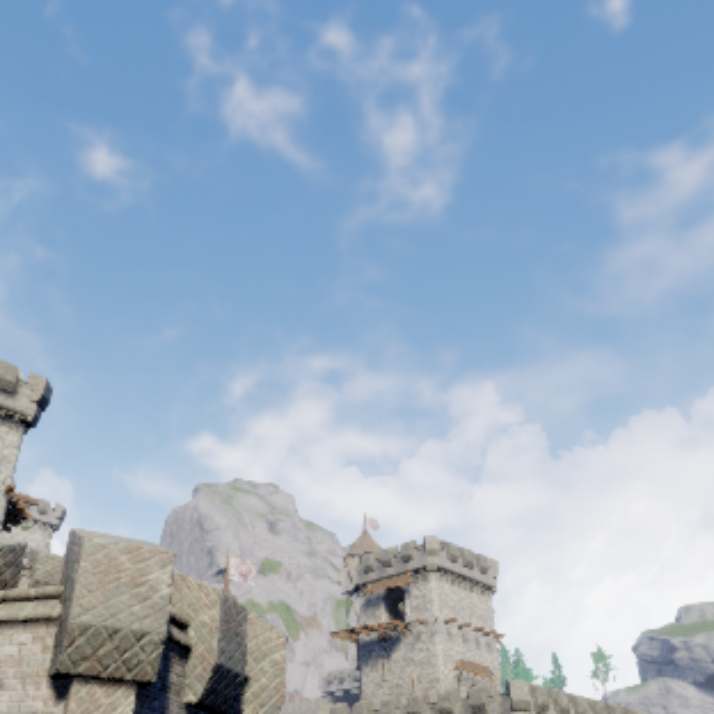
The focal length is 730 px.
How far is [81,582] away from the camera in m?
9.53

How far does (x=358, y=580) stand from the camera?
75.7 m

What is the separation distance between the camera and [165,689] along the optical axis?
10.7 metres

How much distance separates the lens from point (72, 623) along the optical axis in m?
9.22

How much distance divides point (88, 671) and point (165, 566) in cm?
174

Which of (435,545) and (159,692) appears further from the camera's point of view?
(435,545)

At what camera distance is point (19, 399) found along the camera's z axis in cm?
4452

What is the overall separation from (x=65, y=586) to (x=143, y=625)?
136 centimetres

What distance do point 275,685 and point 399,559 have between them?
6101 centimetres

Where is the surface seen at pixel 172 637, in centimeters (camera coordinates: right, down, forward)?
(-290, 443, 1095)

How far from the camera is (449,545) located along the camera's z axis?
72.5 meters

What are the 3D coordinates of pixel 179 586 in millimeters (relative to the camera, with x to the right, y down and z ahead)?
(-3111, 4057, 12226)

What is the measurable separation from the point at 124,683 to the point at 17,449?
38579mm

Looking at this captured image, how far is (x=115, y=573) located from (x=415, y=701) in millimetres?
55189

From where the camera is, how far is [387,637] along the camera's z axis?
7070cm

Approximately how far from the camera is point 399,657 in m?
68.8

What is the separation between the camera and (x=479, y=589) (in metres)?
75.0

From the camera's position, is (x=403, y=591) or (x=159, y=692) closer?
(x=159, y=692)

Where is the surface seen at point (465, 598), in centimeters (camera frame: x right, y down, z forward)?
(1041, 2444, 7256)

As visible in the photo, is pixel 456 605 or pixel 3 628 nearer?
pixel 3 628

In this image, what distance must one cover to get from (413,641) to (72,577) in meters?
64.1
